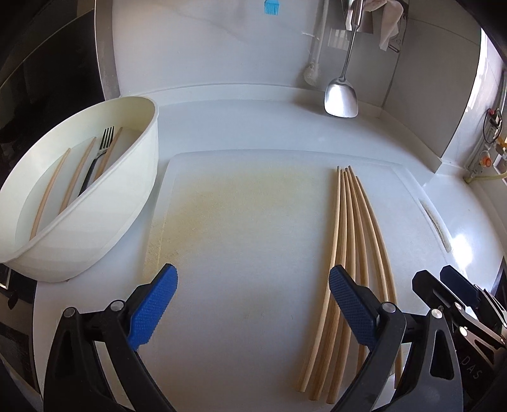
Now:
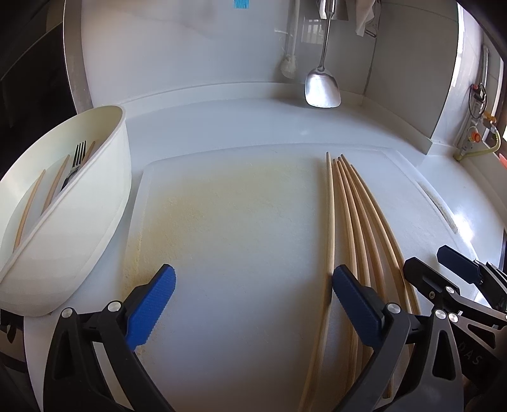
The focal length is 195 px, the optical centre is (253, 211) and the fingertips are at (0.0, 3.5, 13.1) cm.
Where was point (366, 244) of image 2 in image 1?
[358, 253]
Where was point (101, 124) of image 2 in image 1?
[131, 113]
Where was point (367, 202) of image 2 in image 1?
[365, 214]
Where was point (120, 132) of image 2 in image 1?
[154, 125]
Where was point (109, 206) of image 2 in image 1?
[139, 190]
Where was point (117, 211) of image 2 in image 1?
[144, 194]
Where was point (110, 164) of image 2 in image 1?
[144, 154]
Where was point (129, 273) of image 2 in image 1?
[152, 250]
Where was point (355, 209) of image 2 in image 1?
[352, 220]
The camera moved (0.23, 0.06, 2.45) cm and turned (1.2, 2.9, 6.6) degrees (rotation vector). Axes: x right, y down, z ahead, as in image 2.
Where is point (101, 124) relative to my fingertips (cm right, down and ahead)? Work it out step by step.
In image 1: (131, 113)
Lens distortion: too large to triangulate
Estimated depth ≈ 18.8 cm
Right of the camera ≈ -21.3 cm
Down from the camera ≈ -12.2 cm
From the fingertips = (right, down, depth) - fingertips = (-21.3, -12.2, 18.8) - (0.0, 3.5, 13.1) = (-21.3, -15.7, 5.7) cm
Would the fingertips close on that exact spot? no
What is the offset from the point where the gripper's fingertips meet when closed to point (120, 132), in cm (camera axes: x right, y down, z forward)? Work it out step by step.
In image 1: (154, 125)
Lens distortion: too large to triangulate
Estimated depth ≈ 12.2 cm
Right of the camera ≈ -10.9 cm
Down from the camera ≈ -6.5 cm
From the fingertips = (right, down, depth) - fingertips = (-10.9, -6.5, 12.2) - (0.0, 3.5, 13.1) = (-10.9, -10.0, -0.9) cm
Would the fingertips close on that exact spot? no
